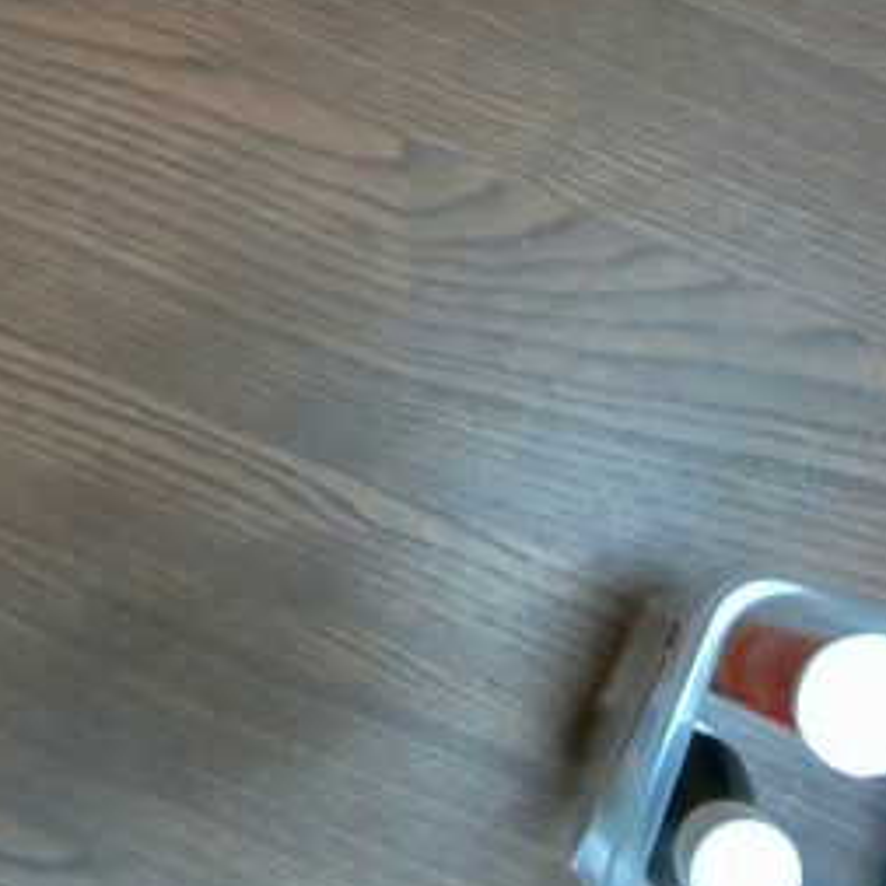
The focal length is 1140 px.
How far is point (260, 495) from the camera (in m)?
0.414
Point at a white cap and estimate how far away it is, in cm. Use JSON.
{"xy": [863, 684], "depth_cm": 27.8}
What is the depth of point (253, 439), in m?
0.414
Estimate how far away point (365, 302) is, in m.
0.417
